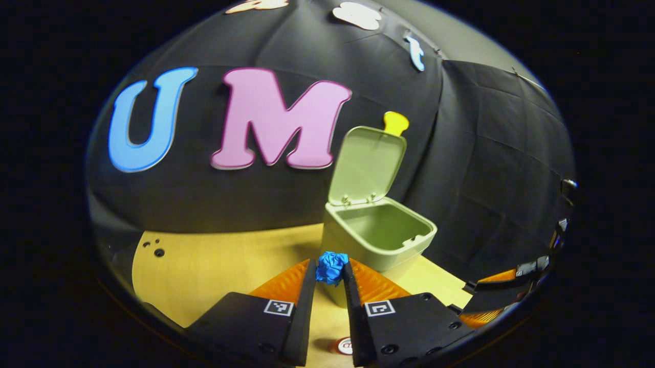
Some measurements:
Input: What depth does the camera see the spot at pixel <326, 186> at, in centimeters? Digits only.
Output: 55.0
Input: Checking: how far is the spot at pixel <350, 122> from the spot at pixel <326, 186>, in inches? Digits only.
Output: 9.9
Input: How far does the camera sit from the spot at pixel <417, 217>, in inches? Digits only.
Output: 12.9
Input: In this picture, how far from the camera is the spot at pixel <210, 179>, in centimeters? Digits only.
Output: 35.6
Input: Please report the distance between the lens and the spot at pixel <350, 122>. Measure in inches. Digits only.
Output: 18.4
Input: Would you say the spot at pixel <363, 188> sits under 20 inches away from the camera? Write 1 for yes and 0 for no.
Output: 1
